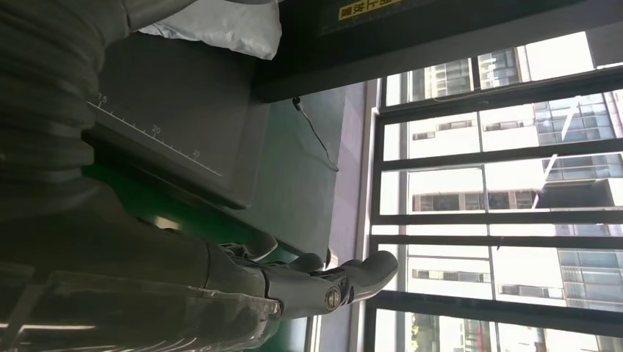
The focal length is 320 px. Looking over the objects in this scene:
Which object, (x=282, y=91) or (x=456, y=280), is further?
(x=456, y=280)

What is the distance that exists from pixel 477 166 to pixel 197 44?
2637 mm

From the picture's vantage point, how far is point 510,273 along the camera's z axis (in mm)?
2217

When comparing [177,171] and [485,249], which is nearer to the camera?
[177,171]

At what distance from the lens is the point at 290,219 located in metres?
0.49

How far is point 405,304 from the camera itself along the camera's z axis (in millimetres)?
2334

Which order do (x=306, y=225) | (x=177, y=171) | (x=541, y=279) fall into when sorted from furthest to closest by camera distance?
1. (x=541, y=279)
2. (x=306, y=225)
3. (x=177, y=171)

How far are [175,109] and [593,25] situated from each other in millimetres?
355

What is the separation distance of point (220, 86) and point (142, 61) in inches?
3.47

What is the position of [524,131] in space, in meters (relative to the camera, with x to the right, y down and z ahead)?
(1.661, -0.375, 2.434)

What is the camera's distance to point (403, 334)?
2347mm

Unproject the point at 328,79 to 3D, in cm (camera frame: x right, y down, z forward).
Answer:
(2.0, -11.1, 34.8)

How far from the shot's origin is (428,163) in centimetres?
262.2

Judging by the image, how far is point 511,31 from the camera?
26.7 cm

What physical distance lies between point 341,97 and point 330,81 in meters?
0.36

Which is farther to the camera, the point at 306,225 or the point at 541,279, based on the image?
the point at 541,279

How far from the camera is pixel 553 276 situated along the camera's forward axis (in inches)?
83.09

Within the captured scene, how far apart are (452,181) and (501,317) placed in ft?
3.38

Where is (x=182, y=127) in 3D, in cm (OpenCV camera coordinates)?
(-11.7, -4.8, 28.9)

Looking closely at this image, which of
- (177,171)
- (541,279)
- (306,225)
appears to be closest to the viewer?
(177,171)

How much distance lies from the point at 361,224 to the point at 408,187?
693 millimetres

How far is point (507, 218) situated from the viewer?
231.3cm

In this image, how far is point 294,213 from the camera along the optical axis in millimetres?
503
